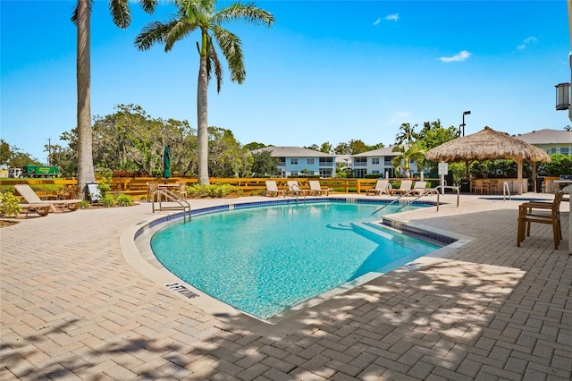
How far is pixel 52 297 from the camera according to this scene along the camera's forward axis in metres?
3.39

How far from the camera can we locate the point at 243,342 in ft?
7.79

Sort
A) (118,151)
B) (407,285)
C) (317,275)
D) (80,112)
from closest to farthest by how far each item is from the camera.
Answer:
(407,285) < (317,275) < (80,112) < (118,151)

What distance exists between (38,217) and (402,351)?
1061cm

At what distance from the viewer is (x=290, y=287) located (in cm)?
460

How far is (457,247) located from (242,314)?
4057 millimetres

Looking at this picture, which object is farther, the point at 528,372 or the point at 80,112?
the point at 80,112

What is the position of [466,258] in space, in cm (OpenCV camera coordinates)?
(252, 94, 483)

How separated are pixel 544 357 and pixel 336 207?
12.6m

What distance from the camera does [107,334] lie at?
254cm

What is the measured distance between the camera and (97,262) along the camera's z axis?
4.74 meters

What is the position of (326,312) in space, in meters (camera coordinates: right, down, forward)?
(0.34, 1.02, 2.91)

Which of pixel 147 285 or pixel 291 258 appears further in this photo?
pixel 291 258

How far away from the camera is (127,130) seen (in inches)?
909

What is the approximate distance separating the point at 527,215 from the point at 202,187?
1396 cm

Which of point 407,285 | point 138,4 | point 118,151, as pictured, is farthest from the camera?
point 118,151

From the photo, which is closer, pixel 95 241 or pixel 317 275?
pixel 317 275

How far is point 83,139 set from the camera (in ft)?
41.7

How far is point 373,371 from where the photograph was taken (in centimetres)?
199

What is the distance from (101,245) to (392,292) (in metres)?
4.86

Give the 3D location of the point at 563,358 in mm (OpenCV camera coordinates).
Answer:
(1695, 1023, 2121)

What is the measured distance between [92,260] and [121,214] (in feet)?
19.7

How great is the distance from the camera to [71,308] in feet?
10.2
